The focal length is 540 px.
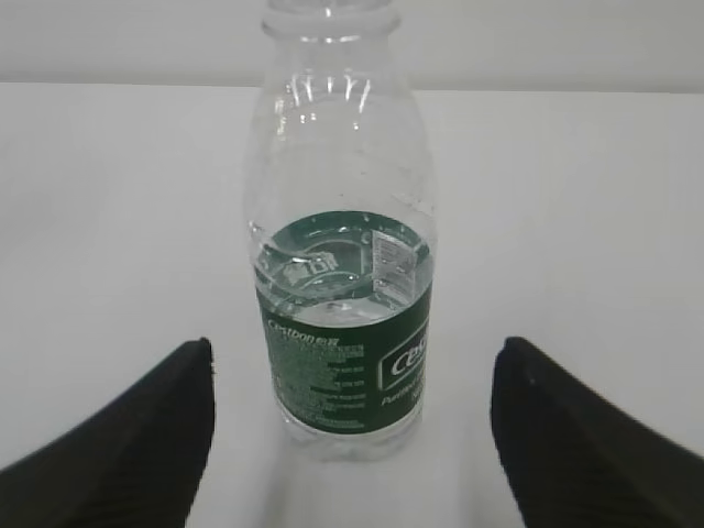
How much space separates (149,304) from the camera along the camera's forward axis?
277 millimetres

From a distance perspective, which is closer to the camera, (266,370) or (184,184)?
(266,370)

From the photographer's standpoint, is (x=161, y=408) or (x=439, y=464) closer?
(x=161, y=408)

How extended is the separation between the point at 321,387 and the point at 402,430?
0.045 metres

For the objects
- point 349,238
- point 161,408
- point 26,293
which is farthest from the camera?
point 26,293

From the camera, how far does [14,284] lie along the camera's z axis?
0.291 metres

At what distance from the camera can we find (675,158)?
0.371m

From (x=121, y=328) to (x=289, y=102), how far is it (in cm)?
25.8

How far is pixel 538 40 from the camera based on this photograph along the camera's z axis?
1.471 ft

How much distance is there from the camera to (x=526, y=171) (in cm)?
36.5

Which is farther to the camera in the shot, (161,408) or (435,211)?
(435,211)

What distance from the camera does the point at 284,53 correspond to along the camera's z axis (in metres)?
0.473

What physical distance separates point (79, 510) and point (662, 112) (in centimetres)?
47.2

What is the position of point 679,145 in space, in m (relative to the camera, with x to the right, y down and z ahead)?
(0.230, -0.070, 0.385)

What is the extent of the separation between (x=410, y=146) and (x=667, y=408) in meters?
0.237

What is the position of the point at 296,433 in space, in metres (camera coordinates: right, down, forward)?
(-0.021, 0.070, 0.201)

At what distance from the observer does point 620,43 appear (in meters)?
0.444

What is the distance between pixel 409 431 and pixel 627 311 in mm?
130

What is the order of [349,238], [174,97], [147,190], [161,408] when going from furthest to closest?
[174,97], [147,190], [349,238], [161,408]

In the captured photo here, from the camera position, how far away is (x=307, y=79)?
1.587 feet

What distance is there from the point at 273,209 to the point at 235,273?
0.196 ft

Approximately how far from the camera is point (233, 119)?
1.426ft

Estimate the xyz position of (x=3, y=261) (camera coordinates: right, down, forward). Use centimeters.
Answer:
(-19.7, 0.9, 30.5)
